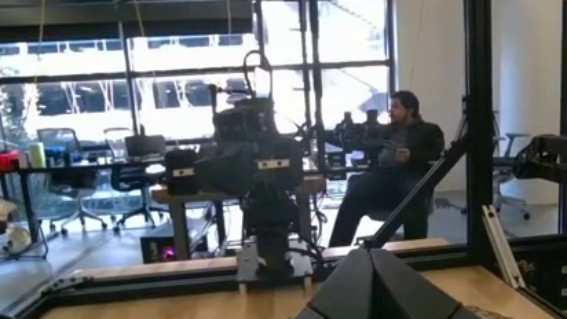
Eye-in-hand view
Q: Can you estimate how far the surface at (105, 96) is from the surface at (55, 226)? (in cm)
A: Around 127.2 cm.
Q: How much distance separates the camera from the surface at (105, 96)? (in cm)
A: 429.2 cm.
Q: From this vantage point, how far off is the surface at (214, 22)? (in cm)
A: Roughly 421.1 cm.
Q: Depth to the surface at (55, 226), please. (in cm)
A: The depth is 427.5 cm.
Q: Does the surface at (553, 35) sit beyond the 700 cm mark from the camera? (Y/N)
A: N
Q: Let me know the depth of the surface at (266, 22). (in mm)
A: About 4128 mm.
